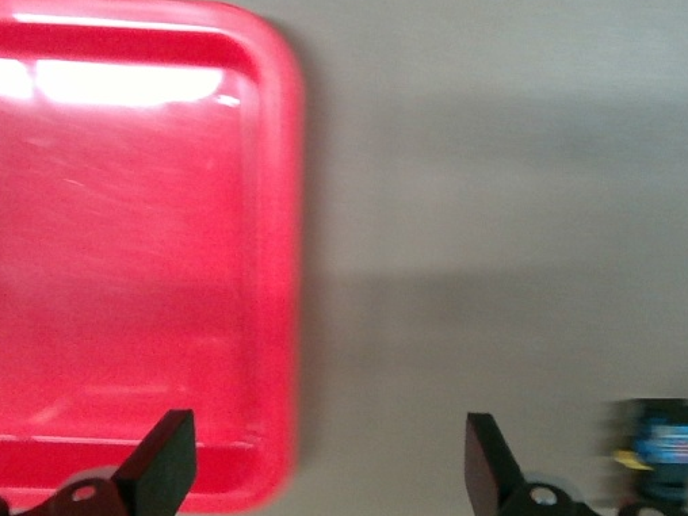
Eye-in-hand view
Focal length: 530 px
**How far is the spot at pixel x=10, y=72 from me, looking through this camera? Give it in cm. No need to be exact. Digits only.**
26

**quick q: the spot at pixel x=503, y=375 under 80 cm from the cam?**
Yes

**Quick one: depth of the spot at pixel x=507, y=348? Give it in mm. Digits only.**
301

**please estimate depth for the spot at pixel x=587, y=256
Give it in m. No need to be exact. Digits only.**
0.28

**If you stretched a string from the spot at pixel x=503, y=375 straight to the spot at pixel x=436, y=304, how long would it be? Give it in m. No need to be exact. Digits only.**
0.06

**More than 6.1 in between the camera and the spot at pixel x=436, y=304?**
Yes

